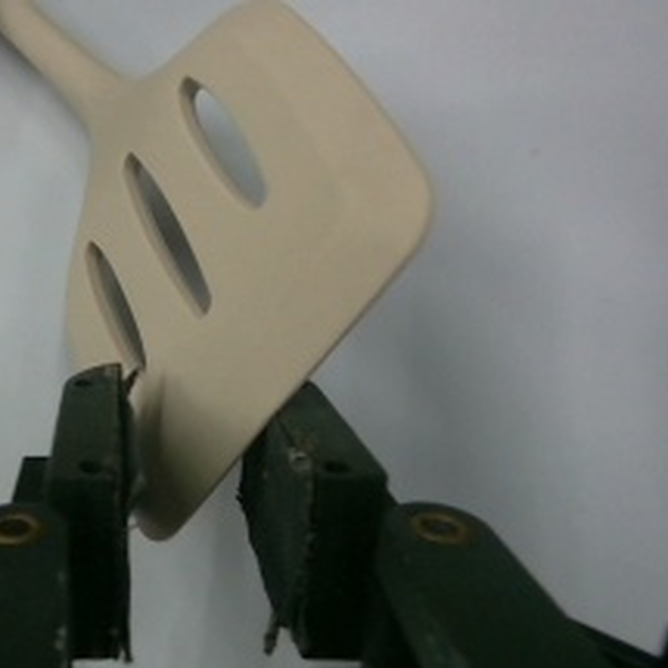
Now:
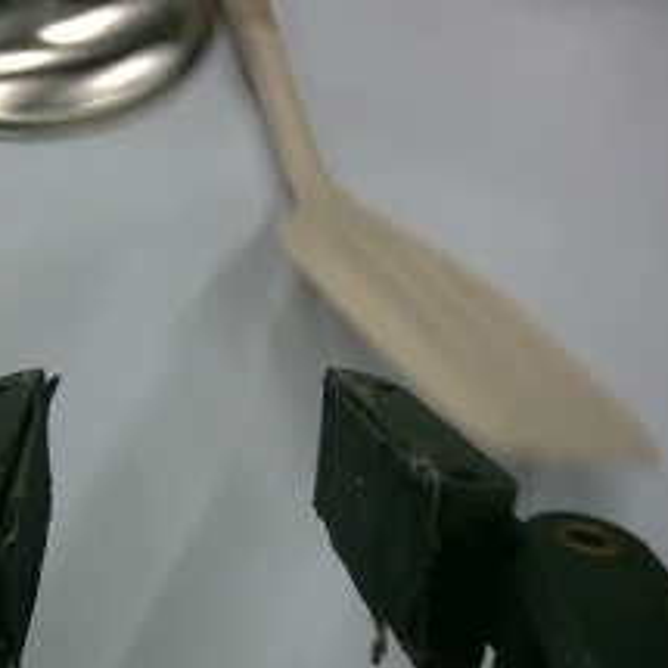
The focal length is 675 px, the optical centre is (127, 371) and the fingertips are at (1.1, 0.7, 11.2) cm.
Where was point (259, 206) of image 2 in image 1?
[77, 193]
